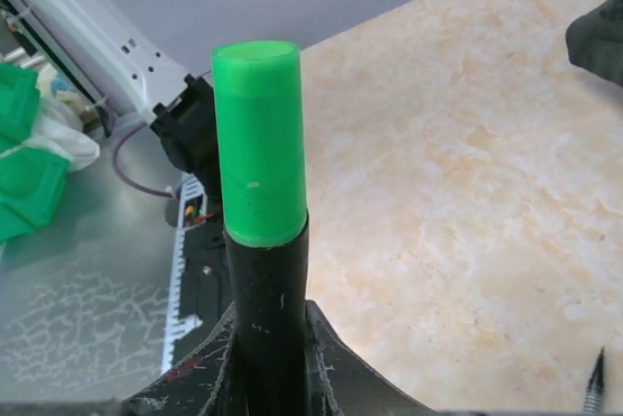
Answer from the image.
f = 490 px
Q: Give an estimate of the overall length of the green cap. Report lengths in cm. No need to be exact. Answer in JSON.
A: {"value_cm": 3}
